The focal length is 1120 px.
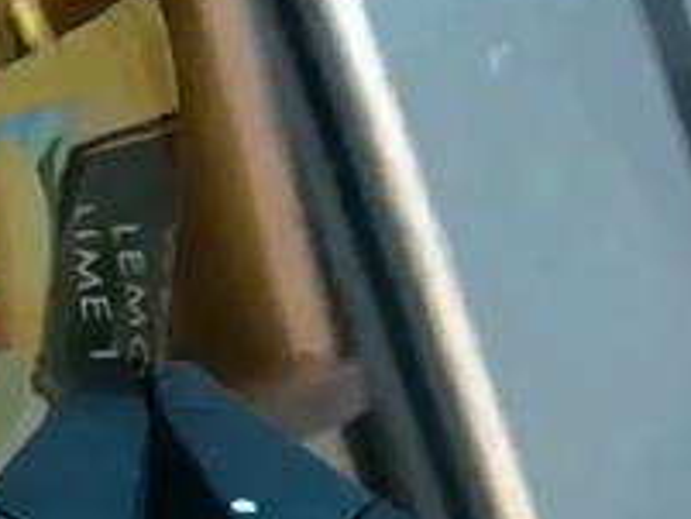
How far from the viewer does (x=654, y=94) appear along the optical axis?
1.580 metres

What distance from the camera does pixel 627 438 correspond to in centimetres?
152.0

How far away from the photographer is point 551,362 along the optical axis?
1.455 meters

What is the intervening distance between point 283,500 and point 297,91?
17.0cm

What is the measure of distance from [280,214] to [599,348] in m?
1.346

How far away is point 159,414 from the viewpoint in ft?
0.303

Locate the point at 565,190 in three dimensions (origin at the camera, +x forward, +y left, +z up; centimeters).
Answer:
(148.1, -25.6, 8.5)

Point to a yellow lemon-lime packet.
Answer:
(56,238)

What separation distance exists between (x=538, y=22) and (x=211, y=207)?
1319 mm

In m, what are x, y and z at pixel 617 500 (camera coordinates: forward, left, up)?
(1.503, -0.318, -0.294)

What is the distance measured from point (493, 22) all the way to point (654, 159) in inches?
11.93

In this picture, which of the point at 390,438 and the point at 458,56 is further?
the point at 458,56

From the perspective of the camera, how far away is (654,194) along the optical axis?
1572 mm

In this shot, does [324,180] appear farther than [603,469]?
No

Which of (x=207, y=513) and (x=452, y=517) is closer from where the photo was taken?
(x=207, y=513)

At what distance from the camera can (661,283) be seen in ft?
5.155

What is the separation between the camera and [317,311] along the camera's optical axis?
0.199m

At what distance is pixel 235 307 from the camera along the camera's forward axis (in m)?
0.203
